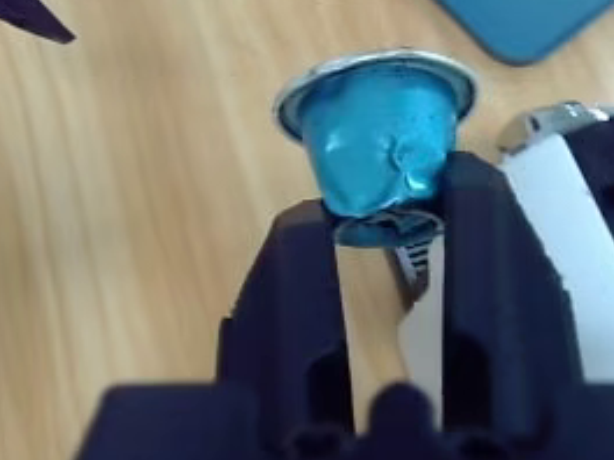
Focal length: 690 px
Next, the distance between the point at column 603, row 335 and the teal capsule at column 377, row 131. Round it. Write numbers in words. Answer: Fifteen centimetres.
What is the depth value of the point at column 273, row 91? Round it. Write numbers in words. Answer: Forty-eight centimetres.
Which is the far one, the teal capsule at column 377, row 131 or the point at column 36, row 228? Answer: The point at column 36, row 228.
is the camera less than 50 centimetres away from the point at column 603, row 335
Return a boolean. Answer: True
